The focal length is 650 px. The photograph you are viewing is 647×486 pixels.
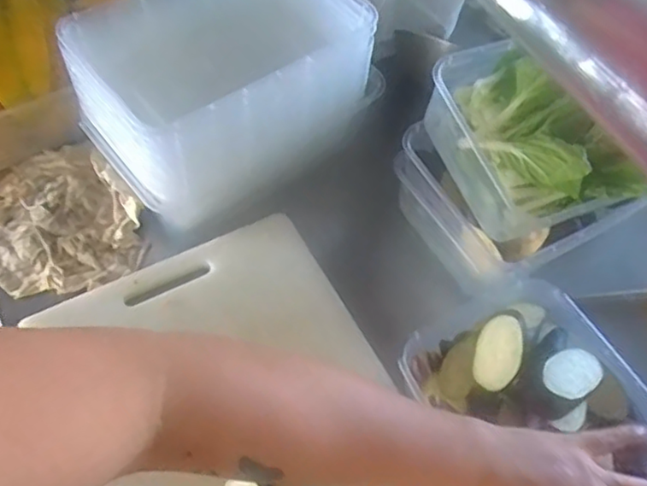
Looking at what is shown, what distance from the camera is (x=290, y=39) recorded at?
0.597 meters

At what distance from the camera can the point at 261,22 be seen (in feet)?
1.915

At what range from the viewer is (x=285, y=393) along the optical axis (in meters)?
0.331

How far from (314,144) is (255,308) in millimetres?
160

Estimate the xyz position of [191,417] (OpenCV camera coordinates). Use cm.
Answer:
(-6.3, 8.2, 30.7)

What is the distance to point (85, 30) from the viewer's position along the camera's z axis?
0.500 metres

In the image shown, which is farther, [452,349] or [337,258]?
[337,258]

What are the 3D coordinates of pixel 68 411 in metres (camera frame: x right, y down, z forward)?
(-0.100, 0.066, 0.254)

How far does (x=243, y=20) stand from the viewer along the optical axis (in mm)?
579

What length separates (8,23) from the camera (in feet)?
1.736

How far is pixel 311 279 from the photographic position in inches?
21.50

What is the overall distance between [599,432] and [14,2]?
0.548 meters

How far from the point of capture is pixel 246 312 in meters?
0.542

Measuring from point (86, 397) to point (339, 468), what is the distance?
14.8 cm

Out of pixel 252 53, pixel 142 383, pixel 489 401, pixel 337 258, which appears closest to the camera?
pixel 142 383

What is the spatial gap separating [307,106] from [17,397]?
1.178 ft

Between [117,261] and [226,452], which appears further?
[117,261]

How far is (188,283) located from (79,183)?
0.487ft

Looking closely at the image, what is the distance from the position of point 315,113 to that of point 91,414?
357 millimetres

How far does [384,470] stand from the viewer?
1.172ft

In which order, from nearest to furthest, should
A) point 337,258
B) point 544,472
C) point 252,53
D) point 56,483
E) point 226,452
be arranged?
1. point 56,483
2. point 226,452
3. point 544,472
4. point 252,53
5. point 337,258

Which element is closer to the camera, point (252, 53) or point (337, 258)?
point (252, 53)

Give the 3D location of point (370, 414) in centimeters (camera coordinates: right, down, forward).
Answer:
(2.5, 9.3, 35.6)
